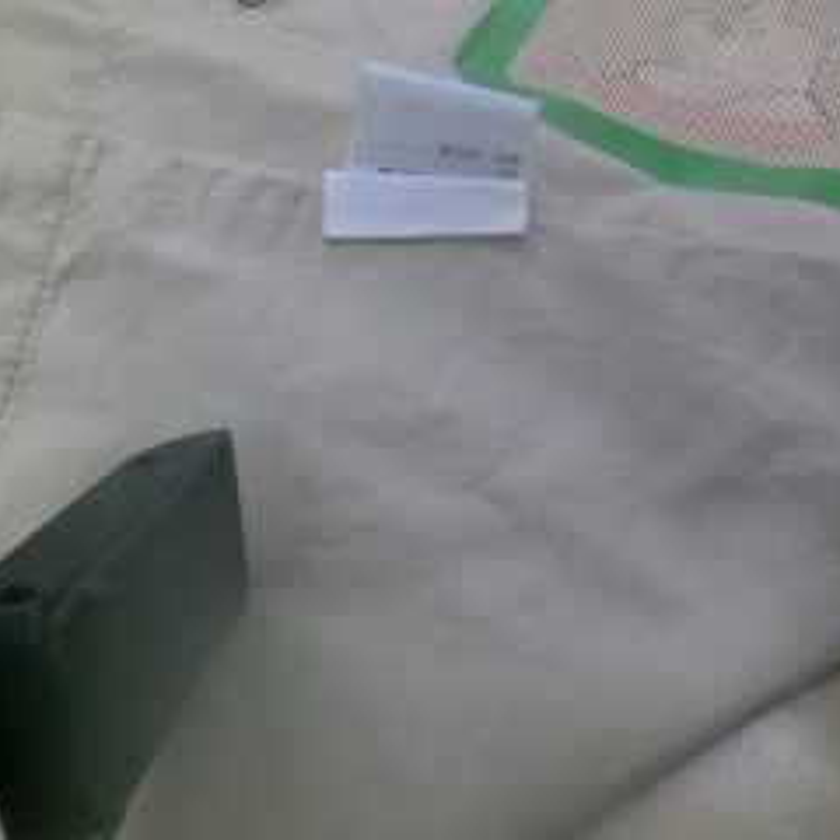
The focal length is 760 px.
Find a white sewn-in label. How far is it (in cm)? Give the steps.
Position in the image: (446, 127)
Endpoints: (360, 116), (534, 139)
Span in pixels = sqrt((534 - 360)**2 + (139 - 116)**2) = 176 px
True span ~ 2.6 cm
Depth = focal length * true span / span in pixels = 760 * 2.6 / 176 = 11.2 cm
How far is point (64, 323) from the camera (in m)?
0.114
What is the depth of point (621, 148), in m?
0.133
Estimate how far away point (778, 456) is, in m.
0.103
